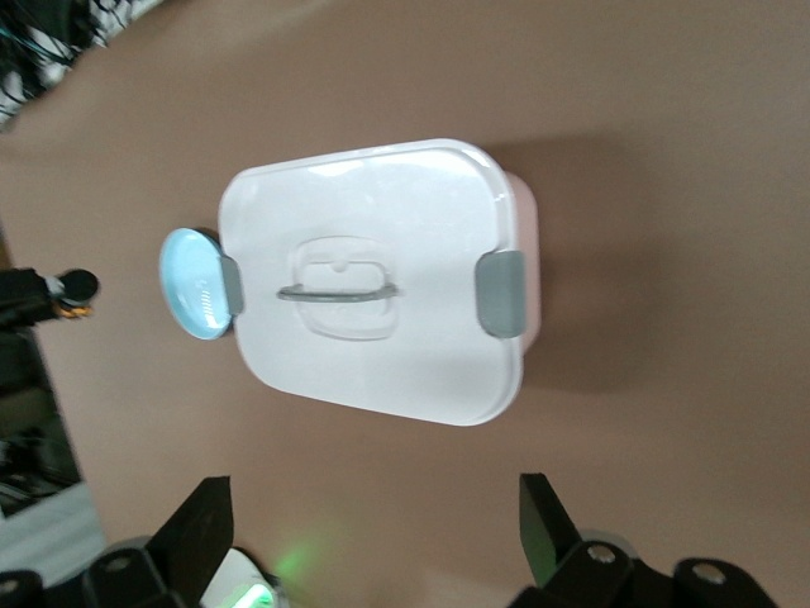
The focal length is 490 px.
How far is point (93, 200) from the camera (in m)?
0.952
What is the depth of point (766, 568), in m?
0.456
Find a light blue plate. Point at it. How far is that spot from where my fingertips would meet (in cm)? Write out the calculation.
Where the fingertips would meet: at (375, 484), depth ≈ 16.4 cm
Light blue plate: at (193, 281), depth ≈ 81.6 cm
Forward = object depth - fingertip depth = 81.6 - 16.4 = 65.2 cm
Right of the fingertips ≈ -34.9 cm
Down from the fingertips ≈ -10.0 cm
Total distance = sqrt(forward^2 + right^2 + down^2) = sqrt(65.2^2 + (-34.9)^2 + (-10.0)^2) = 74.6 cm
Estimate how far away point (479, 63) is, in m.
0.494
